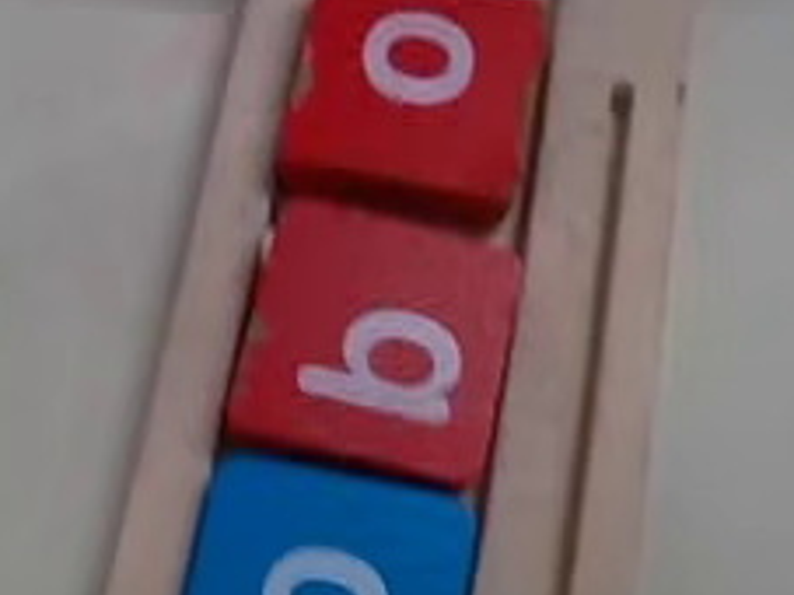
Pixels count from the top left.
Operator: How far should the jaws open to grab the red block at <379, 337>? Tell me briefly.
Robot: Something like 30 mm.
